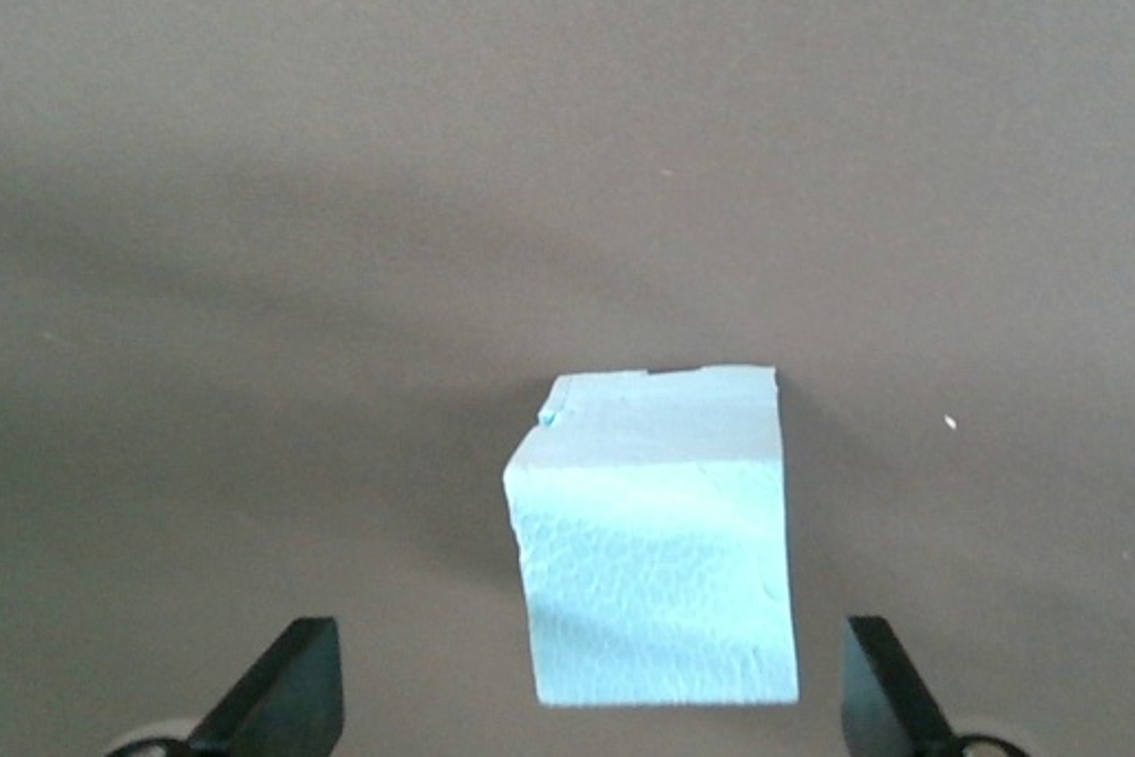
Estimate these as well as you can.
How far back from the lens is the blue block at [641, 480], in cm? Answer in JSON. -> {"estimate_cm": 17.9}
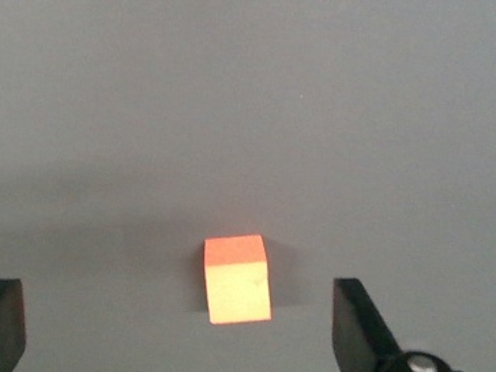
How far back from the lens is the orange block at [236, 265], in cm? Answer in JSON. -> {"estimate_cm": 51.0}
